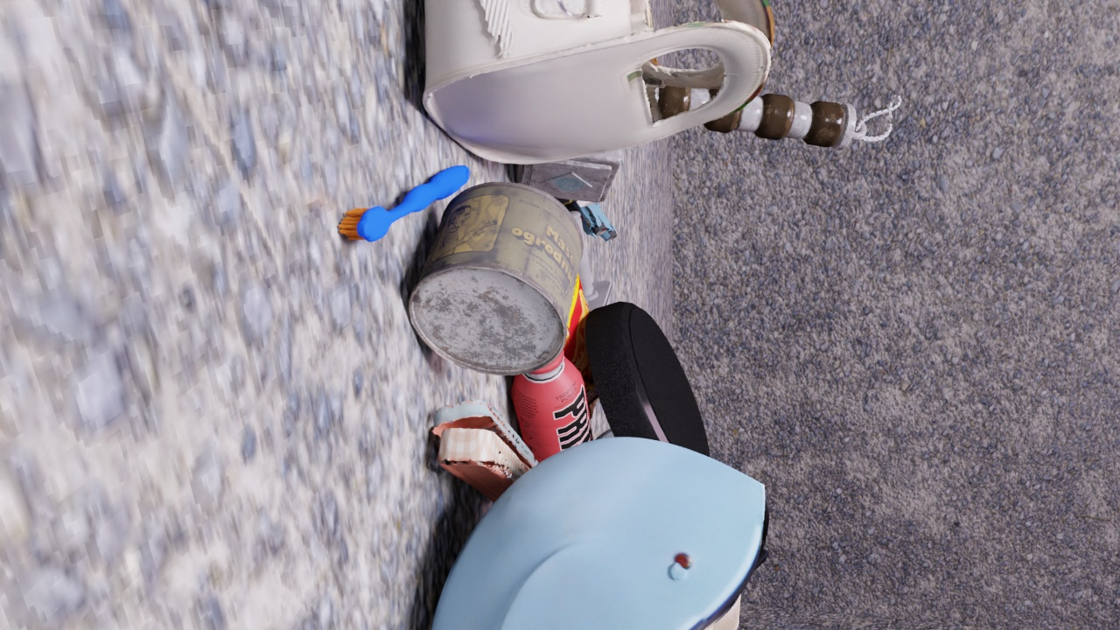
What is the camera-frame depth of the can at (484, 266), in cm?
47.0
